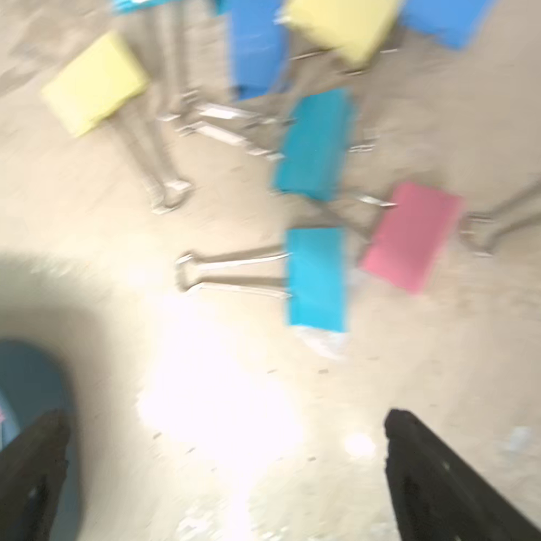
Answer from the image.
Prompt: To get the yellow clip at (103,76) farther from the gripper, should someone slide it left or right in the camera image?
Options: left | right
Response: left

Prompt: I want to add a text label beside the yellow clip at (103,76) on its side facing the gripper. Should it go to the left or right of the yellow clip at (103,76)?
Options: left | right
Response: right

